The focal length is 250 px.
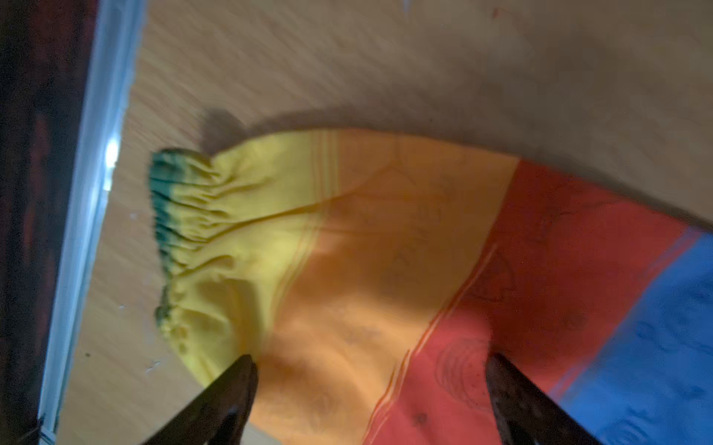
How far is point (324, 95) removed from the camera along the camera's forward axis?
92 mm

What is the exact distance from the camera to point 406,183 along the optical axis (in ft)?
0.296

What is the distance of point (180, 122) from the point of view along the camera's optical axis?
0.346 feet

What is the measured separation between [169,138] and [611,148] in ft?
0.540

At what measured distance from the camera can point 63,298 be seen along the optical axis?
0.487ft

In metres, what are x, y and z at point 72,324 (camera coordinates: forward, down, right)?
(0.152, 0.059, -0.176)

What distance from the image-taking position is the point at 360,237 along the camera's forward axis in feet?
0.315

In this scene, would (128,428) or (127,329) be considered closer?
(127,329)

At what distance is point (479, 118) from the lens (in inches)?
3.27

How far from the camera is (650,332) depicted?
0.279ft

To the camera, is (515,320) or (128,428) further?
(128,428)

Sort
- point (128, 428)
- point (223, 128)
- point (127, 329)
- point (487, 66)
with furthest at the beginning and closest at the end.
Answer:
point (128, 428) > point (127, 329) > point (223, 128) > point (487, 66)

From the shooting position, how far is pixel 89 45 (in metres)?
0.104

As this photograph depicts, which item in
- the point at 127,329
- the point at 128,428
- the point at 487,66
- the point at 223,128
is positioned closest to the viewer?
the point at 487,66

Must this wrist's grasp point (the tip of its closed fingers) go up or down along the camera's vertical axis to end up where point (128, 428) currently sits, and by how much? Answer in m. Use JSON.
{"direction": "down", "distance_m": 0.077}

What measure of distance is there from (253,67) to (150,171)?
63 mm

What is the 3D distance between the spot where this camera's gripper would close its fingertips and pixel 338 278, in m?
0.031

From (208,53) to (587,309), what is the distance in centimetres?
16.7

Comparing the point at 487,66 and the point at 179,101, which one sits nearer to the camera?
the point at 487,66

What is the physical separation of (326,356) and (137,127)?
126 mm

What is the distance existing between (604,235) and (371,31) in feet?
0.331

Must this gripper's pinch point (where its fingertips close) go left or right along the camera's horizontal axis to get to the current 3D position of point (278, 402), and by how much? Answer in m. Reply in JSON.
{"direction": "left", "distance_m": 0.038}

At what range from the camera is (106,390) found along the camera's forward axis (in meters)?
0.160

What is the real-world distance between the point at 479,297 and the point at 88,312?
21.3cm

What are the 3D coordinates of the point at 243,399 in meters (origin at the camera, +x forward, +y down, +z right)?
(0.078, 0.052, -0.036)

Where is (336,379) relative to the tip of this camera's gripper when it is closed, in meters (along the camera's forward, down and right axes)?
(0.015, 0.015, -0.010)

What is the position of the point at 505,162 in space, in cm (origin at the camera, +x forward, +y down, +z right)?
(8.4, -1.9, 4.9)
